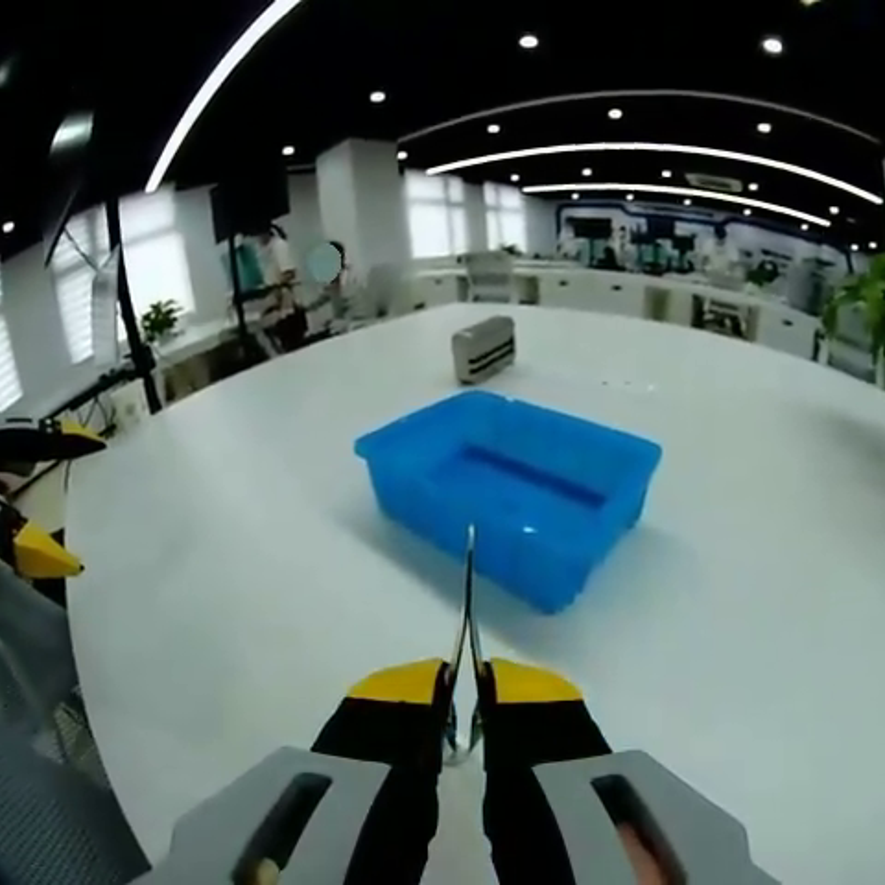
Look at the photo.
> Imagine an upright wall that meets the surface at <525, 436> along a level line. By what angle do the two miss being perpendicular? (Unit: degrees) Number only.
81
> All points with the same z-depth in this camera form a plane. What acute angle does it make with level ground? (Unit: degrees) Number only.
62
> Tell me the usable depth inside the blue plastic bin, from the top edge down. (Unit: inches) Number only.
1.9
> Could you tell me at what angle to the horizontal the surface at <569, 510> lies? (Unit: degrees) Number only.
2
